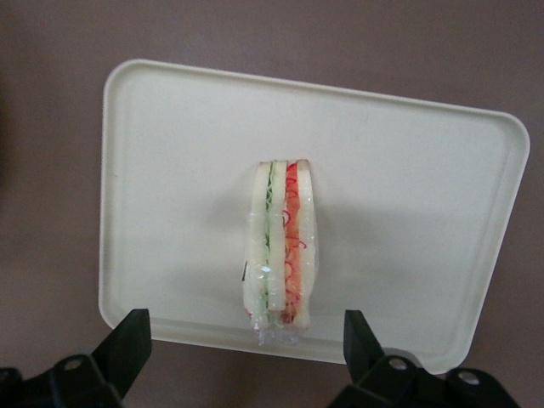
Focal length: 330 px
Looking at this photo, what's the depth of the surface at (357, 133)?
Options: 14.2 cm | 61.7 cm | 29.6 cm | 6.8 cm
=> 29.6 cm
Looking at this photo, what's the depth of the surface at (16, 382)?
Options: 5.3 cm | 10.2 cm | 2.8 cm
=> 10.2 cm
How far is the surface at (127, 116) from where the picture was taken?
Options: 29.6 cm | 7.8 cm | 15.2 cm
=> 29.6 cm
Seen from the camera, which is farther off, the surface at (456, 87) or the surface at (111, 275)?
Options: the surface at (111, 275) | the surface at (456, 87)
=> the surface at (111, 275)
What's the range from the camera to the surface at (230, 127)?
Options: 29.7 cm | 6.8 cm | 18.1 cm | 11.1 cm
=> 29.7 cm
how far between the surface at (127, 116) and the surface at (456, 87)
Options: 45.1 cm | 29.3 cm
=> 29.3 cm
